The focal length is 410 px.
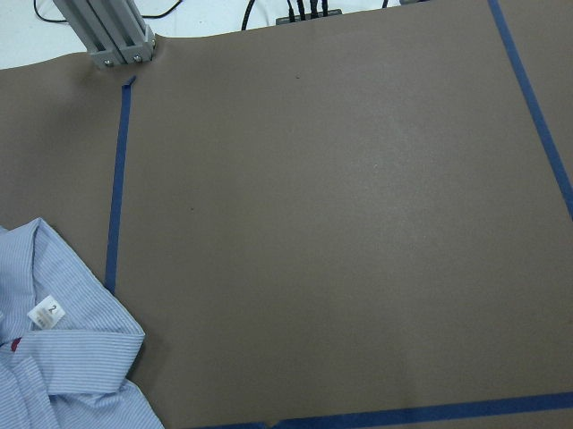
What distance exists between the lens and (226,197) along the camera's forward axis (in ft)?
1.250

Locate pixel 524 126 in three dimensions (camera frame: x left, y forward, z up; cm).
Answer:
(-21.6, 37.7, 7.9)

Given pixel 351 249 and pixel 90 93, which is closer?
pixel 351 249

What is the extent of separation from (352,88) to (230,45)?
148mm

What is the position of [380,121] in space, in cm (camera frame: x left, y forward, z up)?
(-8.9, 39.6, 8.7)

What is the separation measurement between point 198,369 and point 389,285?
6.45 inches

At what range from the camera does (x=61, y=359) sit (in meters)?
0.332

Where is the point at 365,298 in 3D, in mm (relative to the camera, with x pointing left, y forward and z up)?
(-62, 330, -69)

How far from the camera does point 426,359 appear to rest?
30.8 centimetres

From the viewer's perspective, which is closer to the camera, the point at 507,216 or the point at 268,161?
the point at 507,216

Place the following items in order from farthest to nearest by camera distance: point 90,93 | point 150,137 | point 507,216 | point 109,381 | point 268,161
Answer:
1. point 90,93
2. point 150,137
3. point 268,161
4. point 507,216
5. point 109,381

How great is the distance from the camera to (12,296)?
0.365 m

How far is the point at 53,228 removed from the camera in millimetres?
390

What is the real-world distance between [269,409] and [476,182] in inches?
9.96

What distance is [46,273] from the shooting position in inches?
14.53

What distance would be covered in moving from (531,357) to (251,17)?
22.16 inches

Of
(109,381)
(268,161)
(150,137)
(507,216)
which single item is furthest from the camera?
(150,137)

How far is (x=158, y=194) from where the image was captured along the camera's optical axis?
39.1cm

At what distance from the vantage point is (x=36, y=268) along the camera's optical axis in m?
0.373

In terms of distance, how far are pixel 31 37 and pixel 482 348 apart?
29.98 inches

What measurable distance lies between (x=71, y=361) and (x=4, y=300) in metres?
0.093

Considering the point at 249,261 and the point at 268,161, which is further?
the point at 268,161

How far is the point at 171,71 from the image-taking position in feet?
1.484
